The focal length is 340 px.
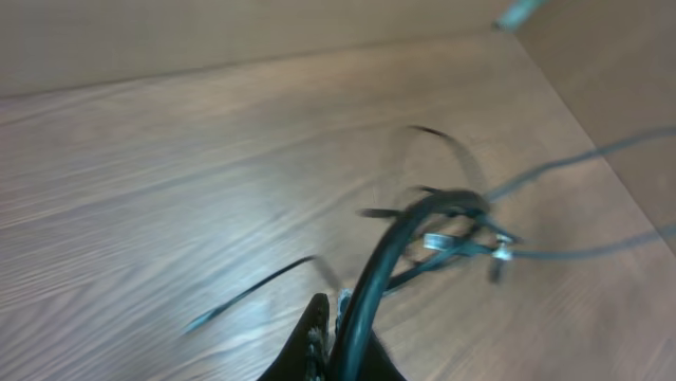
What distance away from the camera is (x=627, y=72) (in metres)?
0.72

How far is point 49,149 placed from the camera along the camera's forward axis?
40.9 centimetres

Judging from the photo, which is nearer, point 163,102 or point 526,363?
point 163,102

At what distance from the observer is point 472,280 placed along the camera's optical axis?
1.778 feet

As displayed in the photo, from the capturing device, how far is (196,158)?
0.47 m

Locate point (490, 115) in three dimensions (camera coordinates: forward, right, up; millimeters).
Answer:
(719, 319, 158)

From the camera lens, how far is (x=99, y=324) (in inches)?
14.19

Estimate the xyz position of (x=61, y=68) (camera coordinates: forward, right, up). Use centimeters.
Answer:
(41.6, -33.9, 15.0)

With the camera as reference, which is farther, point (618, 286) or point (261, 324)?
point (618, 286)

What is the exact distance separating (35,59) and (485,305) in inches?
26.76

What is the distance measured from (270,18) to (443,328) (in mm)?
516

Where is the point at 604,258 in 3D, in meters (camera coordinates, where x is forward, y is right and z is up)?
(0.668, 0.523, -0.133)

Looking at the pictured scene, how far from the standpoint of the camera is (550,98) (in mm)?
823

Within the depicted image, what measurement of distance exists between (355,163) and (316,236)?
14.1 cm

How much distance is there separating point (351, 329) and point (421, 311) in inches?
18.08

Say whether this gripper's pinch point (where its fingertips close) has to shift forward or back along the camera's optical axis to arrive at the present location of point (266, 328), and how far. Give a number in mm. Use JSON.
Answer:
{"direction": "forward", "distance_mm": 318}

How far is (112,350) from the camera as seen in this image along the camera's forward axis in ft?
1.17

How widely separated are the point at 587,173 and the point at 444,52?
41.8 cm

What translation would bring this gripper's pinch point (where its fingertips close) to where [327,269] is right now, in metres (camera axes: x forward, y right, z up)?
(0.373, -0.014, -0.073)

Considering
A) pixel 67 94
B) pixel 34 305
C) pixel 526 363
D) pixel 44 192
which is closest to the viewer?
pixel 34 305

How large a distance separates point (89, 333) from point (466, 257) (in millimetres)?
510

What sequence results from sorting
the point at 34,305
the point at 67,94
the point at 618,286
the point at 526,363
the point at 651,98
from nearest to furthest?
the point at 34,305 → the point at 67,94 → the point at 526,363 → the point at 618,286 → the point at 651,98

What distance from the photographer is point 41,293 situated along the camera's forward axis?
354 millimetres

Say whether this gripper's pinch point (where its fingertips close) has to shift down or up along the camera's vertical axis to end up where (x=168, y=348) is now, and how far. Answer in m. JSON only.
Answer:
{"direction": "down", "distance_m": 0.138}

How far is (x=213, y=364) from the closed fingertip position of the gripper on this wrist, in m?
0.36

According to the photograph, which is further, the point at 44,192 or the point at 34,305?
the point at 44,192

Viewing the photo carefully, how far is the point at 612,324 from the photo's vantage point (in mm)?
608
